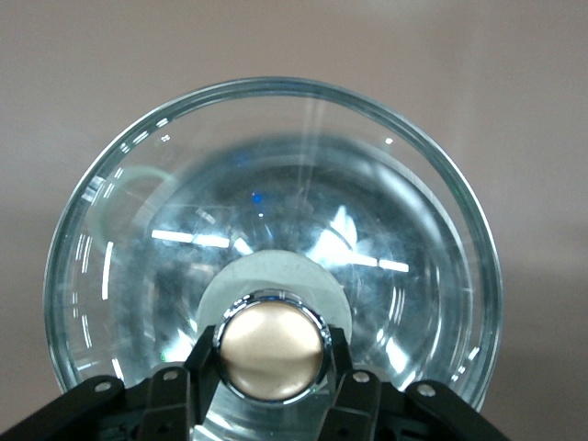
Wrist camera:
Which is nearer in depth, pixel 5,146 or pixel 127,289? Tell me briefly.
Looks like pixel 127,289.
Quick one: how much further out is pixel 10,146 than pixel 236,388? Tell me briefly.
I'd say 8.4 inches.
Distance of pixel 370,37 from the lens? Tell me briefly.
Looks like 14.3 inches.
